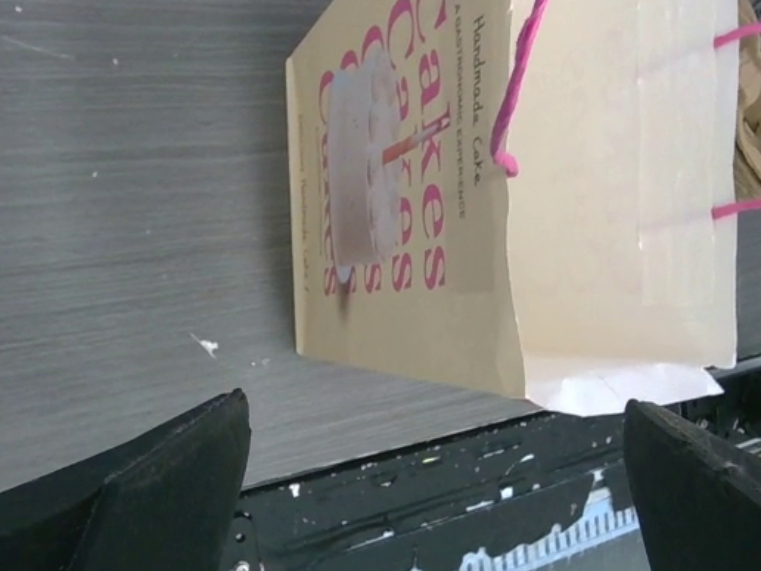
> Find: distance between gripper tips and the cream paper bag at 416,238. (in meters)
0.132
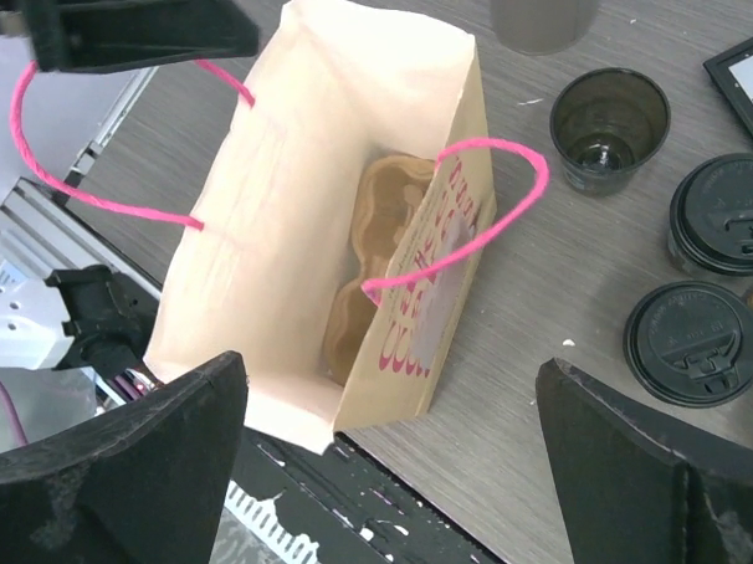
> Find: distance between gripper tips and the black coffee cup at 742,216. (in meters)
0.341
